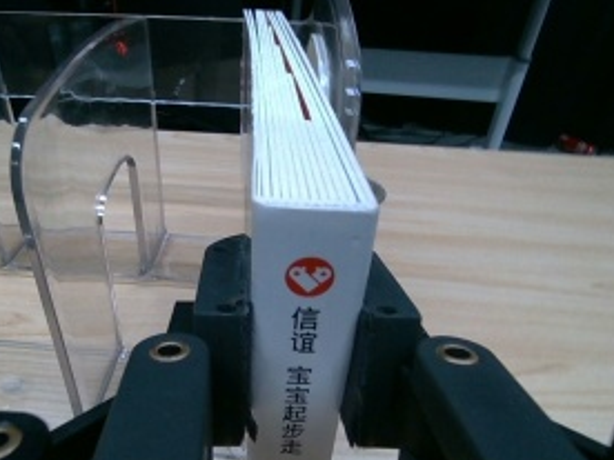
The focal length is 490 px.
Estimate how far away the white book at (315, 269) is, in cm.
7.2
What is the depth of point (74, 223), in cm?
15.6
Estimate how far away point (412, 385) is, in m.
0.072
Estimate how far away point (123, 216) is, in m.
0.311
